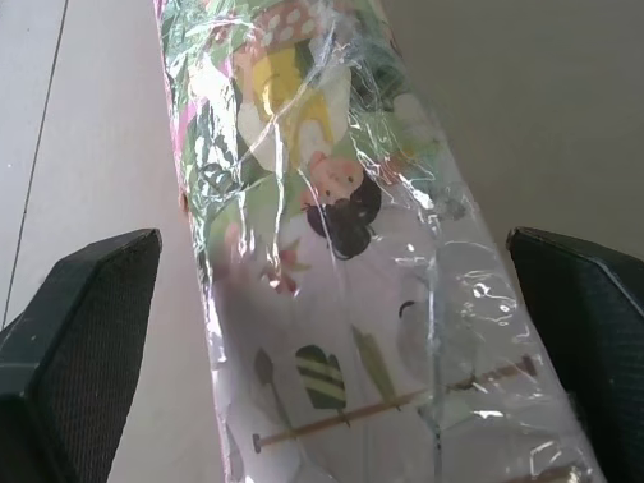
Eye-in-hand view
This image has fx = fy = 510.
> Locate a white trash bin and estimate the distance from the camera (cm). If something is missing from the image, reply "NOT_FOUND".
NOT_FOUND
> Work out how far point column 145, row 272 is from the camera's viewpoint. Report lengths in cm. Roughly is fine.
9
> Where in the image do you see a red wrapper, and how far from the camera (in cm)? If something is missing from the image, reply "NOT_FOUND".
NOT_FOUND
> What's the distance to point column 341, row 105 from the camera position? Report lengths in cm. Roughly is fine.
9
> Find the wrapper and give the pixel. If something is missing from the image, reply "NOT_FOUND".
column 329, row 248
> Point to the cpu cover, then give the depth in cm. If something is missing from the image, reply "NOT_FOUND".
NOT_FOUND
